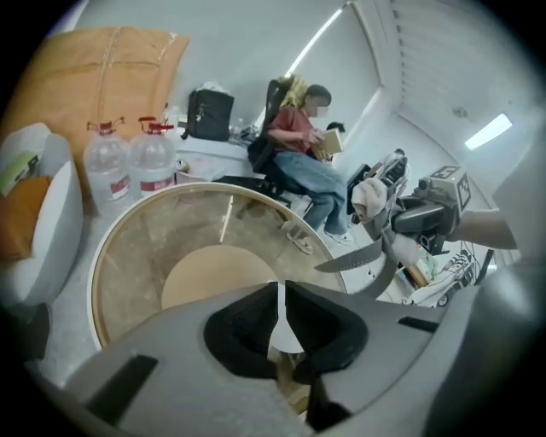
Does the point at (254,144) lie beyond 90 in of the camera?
no

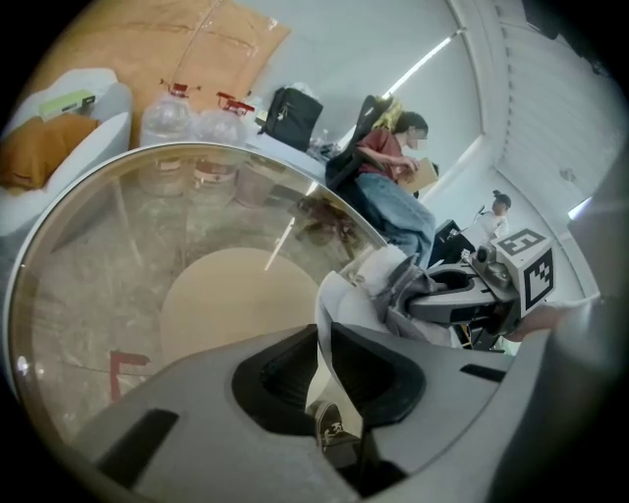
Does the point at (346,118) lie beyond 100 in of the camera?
no

